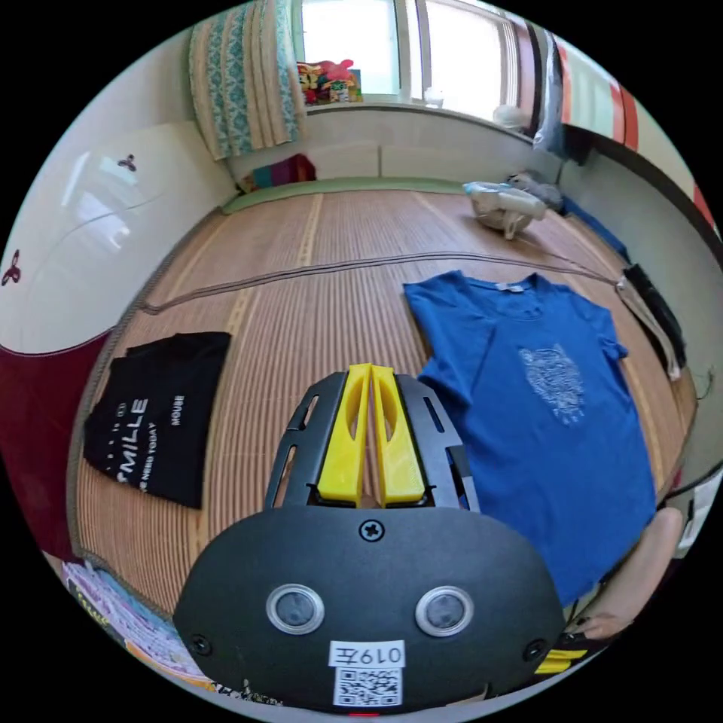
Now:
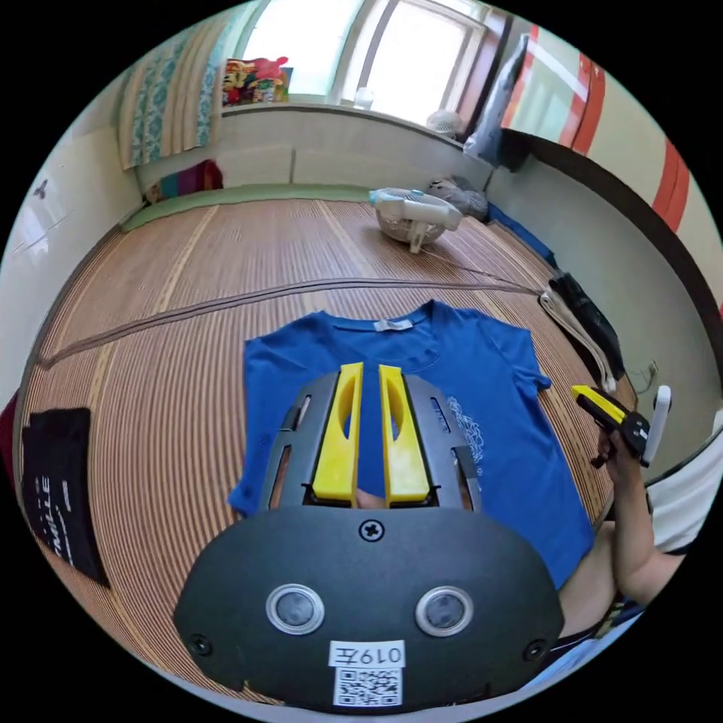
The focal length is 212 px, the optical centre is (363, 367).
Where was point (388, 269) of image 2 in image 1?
[492, 249]
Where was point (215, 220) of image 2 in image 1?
[326, 204]
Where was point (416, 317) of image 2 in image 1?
[524, 284]
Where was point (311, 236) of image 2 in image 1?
[426, 221]
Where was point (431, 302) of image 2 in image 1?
[534, 274]
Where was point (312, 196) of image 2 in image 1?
[406, 189]
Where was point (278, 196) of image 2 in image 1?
[377, 188]
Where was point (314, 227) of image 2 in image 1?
[425, 215]
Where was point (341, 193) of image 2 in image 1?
[430, 189]
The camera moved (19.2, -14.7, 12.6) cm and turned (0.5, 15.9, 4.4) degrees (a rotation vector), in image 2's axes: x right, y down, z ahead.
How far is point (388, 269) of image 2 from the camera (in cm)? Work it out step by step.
Match in image 1: (492, 249)
Lens distortion: too large to triangulate
Estimated depth ≈ 62.1 cm
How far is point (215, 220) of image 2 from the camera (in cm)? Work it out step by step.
Match in image 1: (326, 204)
Lens distortion: too large to triangulate
Estimated depth ≈ 67.0 cm
